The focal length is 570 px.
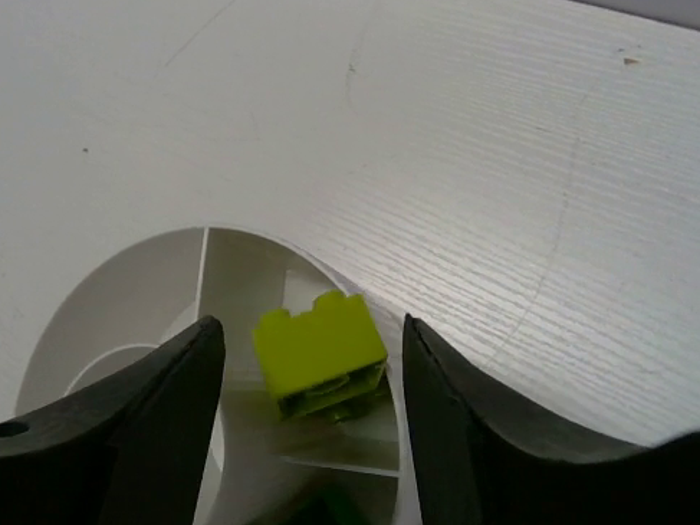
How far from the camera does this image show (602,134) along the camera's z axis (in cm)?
25.3

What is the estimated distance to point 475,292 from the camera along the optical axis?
0.256 m

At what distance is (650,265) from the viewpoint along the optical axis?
236mm

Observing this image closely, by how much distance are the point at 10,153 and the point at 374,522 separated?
0.328 metres

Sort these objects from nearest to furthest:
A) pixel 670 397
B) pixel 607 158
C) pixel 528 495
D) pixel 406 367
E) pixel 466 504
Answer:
pixel 528 495 < pixel 466 504 < pixel 406 367 < pixel 670 397 < pixel 607 158

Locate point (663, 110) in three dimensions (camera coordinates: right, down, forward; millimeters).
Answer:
(136, -66, 247)

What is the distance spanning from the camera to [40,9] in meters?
0.385

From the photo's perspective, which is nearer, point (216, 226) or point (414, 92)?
point (216, 226)

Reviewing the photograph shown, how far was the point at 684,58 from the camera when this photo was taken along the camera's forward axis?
0.817 feet

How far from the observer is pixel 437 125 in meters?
0.278

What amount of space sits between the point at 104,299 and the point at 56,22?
0.871 feet

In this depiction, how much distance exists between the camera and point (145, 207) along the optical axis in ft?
1.055

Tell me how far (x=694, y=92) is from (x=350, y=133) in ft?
0.512

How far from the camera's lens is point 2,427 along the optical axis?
0.077 m

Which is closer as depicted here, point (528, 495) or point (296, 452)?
point (528, 495)

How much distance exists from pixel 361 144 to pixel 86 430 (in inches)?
9.15

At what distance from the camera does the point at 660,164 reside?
0.243m

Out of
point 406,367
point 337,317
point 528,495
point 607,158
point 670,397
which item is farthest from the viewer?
point 607,158

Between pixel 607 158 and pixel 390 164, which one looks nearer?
pixel 607 158

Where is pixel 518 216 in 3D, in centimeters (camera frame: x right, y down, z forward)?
(7.6, -2.1, 25.7)

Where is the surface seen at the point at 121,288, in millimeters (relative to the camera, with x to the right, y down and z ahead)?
(-87, 10, 213)

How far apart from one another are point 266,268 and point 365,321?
0.046 m

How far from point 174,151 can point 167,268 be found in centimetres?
13.7
